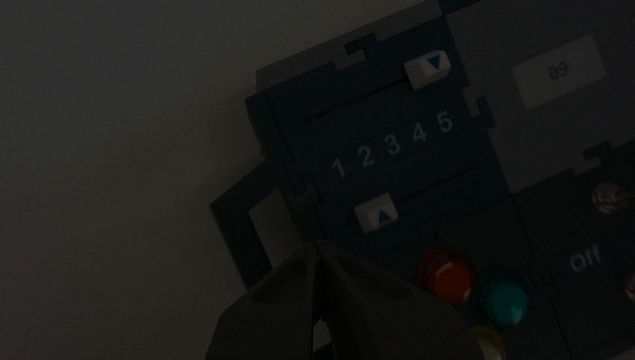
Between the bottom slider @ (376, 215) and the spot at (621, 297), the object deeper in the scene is the spot at (621, 297).
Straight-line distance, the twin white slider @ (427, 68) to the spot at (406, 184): 0.058 m.
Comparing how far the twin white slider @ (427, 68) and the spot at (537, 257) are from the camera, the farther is the spot at (537, 257).
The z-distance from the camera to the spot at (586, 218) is 0.222 m.
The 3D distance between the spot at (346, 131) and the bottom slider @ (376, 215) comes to 0.045 m.
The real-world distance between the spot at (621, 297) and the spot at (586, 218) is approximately 0.051 m.
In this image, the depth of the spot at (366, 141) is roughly 0.202 m.
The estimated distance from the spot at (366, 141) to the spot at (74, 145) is 0.203 m.
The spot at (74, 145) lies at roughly 0.264 m from the camera.
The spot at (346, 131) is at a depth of 0.201 m.
